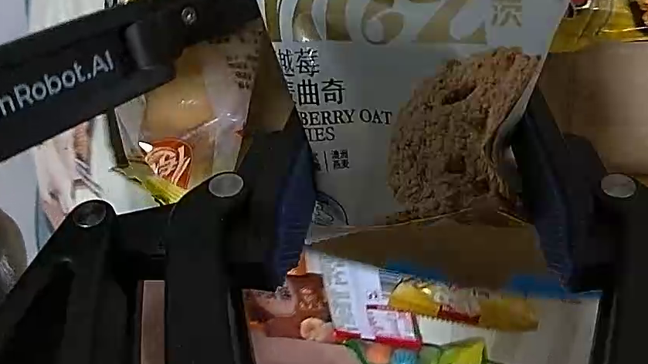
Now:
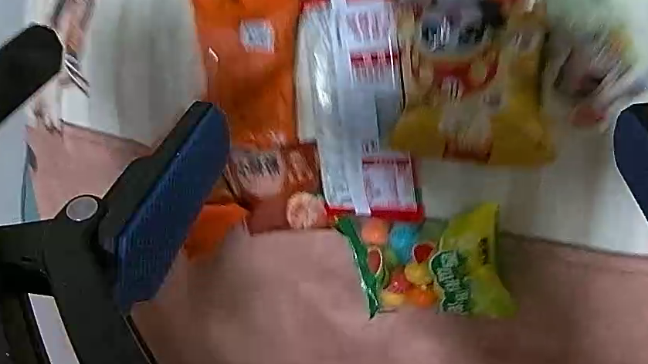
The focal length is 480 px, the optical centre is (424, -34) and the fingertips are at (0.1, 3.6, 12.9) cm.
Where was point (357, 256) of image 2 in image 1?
out of view
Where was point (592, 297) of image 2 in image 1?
out of view
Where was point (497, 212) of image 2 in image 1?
[484, 350]
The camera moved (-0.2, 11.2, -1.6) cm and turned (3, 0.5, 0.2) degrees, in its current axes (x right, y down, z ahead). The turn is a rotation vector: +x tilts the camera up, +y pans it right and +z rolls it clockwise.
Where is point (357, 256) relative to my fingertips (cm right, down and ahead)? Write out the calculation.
In image 1: out of view, so can't triangulate
Depth by eye ≈ 23.5 cm
Right of the camera ≈ -3.8 cm
Down from the camera ≈ 16.5 cm
From the fingertips = (right, down, depth) − fingertips = (-3.8, 16.5, 23.5) − (0.1, 3.6, 12.9) = (-3.9, 12.9, 10.6) cm
Between the fingers? no
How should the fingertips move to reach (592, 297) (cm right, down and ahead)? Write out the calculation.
In image 1: out of view, so can't triangulate
Depth by eye ≈ 18.9 cm
Right of the camera ≈ 8.5 cm
Down from the camera ≈ 16.8 cm
From the fingertips = (right, down, depth) − fingertips = (8.5, 16.8, 18.9) − (0.1, 3.6, 12.9) = (8.4, 13.2, 6.0) cm
Between the fingers? no
